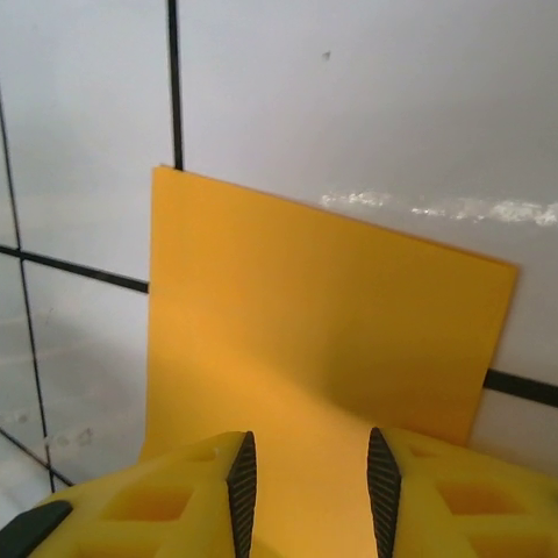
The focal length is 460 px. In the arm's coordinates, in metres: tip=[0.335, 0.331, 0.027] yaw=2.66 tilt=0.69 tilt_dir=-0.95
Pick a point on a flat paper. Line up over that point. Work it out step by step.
Flat paper: at (315, 336)
Spot straight below the gripper: (347, 428)
Gap right in the image ≈ -0.008 m
Gap up in the image ≈ 0.021 m
Image right, in the arm's axes = (cos(yaw), sin(yaw)) = (cos(2.66), sin(2.66)) = (-0.886, 0.463)
Image up, in the arm's axes = (-sin(yaw), cos(yaw)) = (-0.463, -0.886)
Move = gap right × image right + gap up × image up = -0.008 × (-0.886, 0.463) + 0.021 × (-0.463, -0.886) = (-0.003, -0.022) m
Target = tip + move = (0.335, 0.331) + (-0.003, -0.022) = (0.332, 0.309) m
Length of the move = √((-0.003)² + (-0.022)²) = 0.022 m
Lined up to begin with (within 0.02 m)? 0.022 ≥ 0.02, so no
